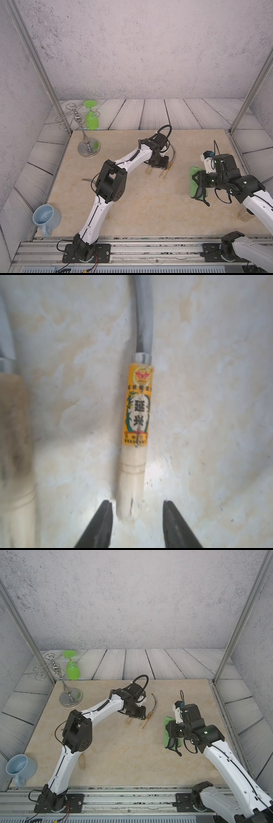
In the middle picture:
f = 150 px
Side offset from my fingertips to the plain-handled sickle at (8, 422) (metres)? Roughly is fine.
Left 0.08m.
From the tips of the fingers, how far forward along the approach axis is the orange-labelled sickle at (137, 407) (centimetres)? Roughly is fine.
4cm.
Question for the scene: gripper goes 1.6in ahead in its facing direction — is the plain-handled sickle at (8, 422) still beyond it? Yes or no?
No.
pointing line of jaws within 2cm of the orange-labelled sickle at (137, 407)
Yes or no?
No.
